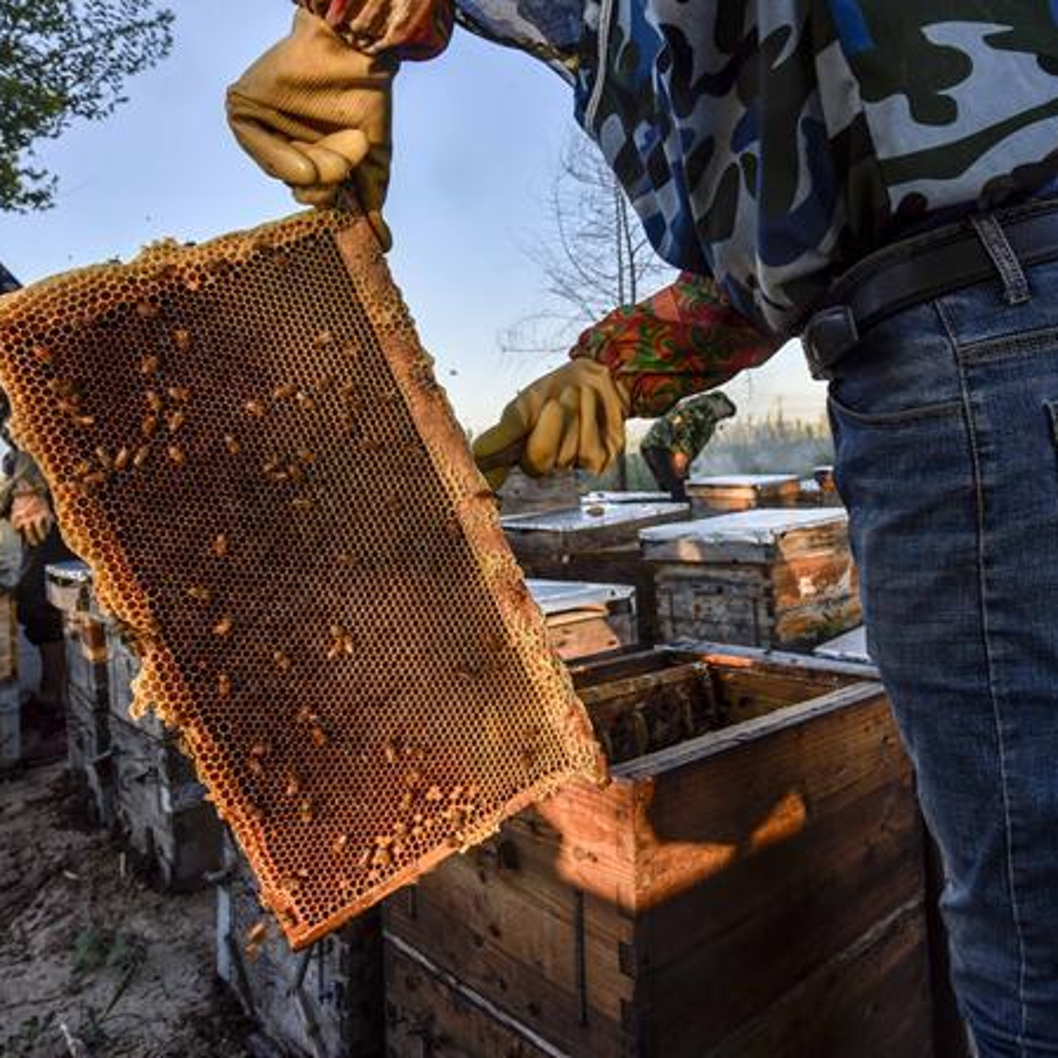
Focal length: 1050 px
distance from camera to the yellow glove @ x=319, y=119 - 814 mm
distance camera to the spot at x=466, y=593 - 943 mm
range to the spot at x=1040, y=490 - 794 mm
